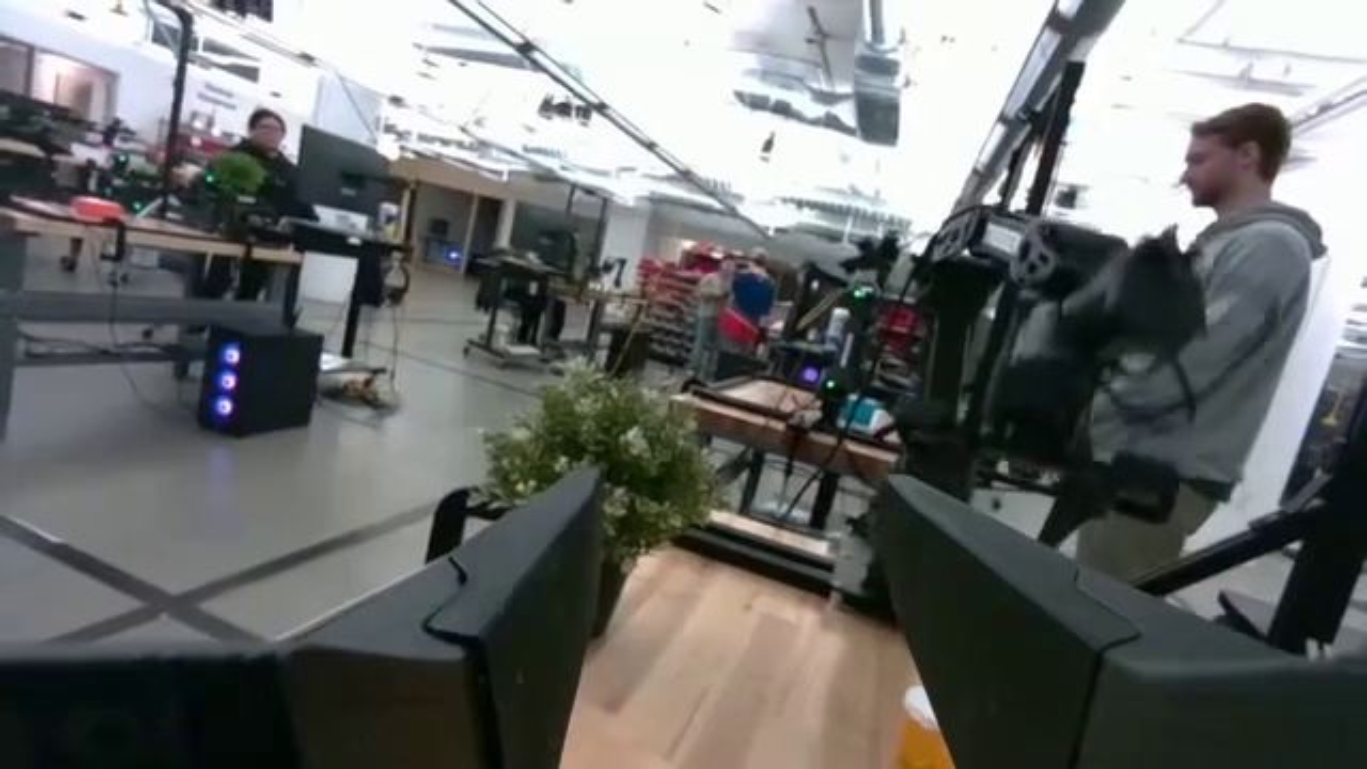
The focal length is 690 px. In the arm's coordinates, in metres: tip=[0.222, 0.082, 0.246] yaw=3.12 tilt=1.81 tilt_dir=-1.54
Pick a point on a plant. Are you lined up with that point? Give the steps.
Plant: at (609, 426)
Going straight down, the gripper lands: below the picture
Gap right in the picture ~ -0.057 m
Gap up in the picture ~ 0.401 m
Picture right, in the arm's axes = (cos(yaw), sin(yaw)) = (cos(3.12), sin(3.12)) = (-1.000, 0.022)
Picture up, in the arm's axes = (-sin(yaw), cos(yaw)) = (-0.022, -1.000)
Move = gap right * picture right + gap up * picture up = -0.057 * (-1.000, 0.022) + 0.401 * (-0.022, -1.000) = (0.048, -0.402) m
New position = tip + move = (0.222, 0.082) + (0.048, -0.402) = (0.270, -0.320) m
Distance to move = sqrt(0.048**2 + (-0.402)**2) = 0.405 m
Lined up (within 0.02 m)? 0.405 >= 0.02, so no
